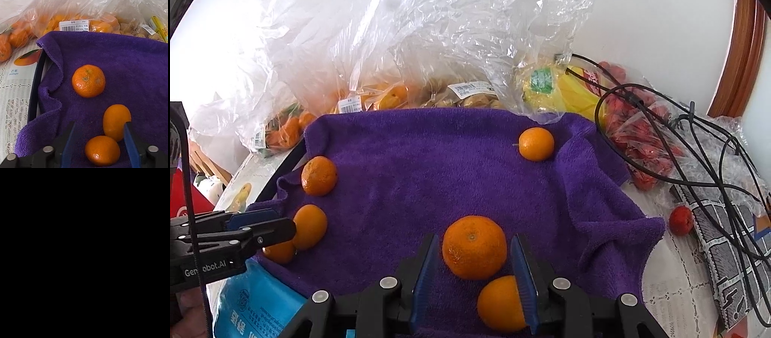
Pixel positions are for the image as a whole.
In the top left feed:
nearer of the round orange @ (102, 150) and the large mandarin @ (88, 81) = round orange
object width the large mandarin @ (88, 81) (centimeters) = 4
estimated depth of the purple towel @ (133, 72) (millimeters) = 210
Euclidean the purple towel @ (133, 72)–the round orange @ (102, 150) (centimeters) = 15
